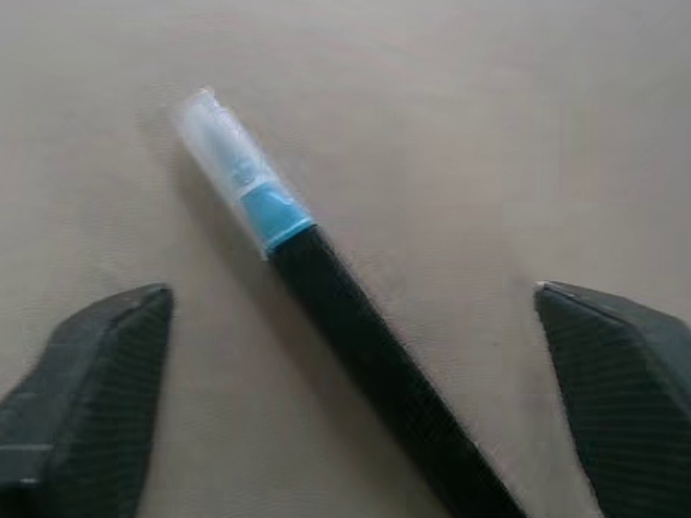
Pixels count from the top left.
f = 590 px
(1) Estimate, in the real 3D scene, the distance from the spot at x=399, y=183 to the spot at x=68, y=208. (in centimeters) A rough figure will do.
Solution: Roughly 6 centimeters.
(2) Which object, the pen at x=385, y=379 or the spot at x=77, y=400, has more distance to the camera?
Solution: The pen at x=385, y=379.
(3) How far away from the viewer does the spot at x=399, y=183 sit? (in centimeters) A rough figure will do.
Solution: Roughly 12 centimeters.
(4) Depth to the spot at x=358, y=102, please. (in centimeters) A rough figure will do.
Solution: Roughly 12 centimeters.
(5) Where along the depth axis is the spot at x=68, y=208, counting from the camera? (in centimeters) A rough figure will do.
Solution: Roughly 10 centimeters.
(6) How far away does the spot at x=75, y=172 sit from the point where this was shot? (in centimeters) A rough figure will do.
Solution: Roughly 11 centimeters.
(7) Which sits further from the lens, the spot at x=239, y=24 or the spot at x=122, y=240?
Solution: The spot at x=239, y=24.
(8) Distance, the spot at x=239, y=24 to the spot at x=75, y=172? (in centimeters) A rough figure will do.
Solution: Roughly 5 centimeters.
